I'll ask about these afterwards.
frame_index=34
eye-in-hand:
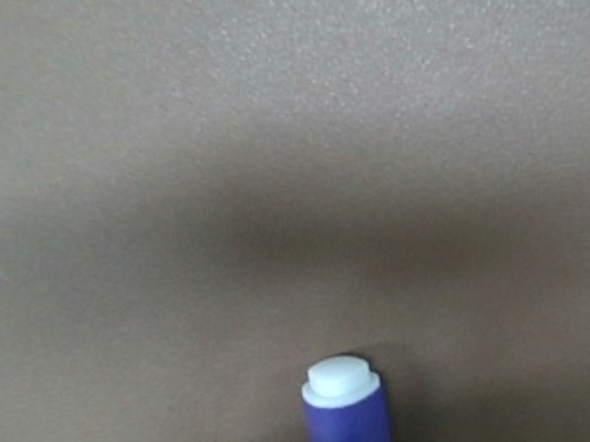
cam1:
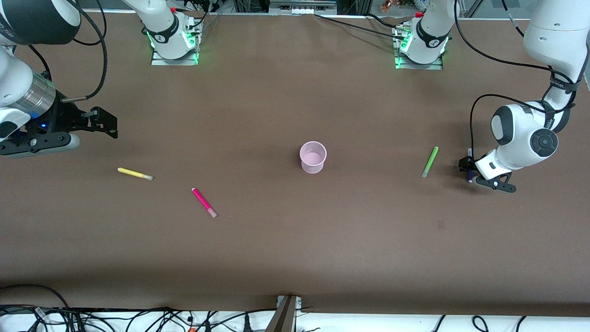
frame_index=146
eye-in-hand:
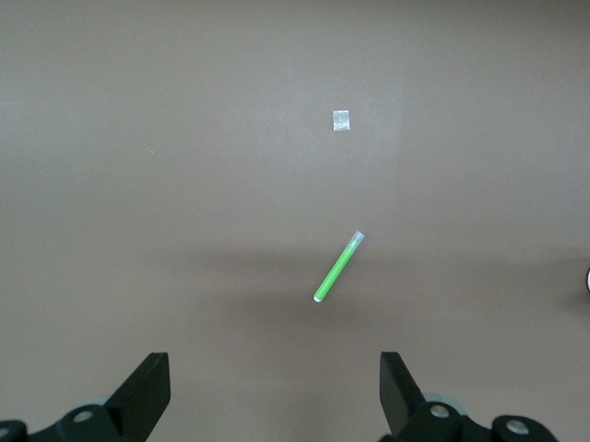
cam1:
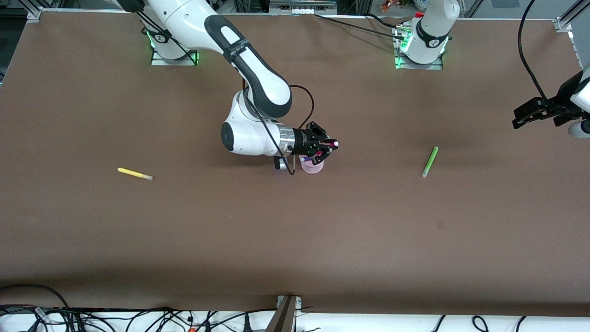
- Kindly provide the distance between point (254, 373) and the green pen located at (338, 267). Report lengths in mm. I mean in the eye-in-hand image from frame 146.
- Approximately 236 millimeters.
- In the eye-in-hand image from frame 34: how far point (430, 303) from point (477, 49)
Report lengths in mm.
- Approximately 47 millimeters.
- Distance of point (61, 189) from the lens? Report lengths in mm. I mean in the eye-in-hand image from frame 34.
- Approximately 143 millimeters.
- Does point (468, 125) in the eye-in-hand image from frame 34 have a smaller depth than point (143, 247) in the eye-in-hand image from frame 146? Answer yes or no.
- Yes.
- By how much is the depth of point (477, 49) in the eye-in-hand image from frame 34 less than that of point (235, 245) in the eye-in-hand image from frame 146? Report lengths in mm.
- 450 millimeters.
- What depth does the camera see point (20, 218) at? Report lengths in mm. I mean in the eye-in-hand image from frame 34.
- Approximately 145 millimeters.
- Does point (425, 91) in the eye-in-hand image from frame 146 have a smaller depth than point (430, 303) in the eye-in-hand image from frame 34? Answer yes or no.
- No.
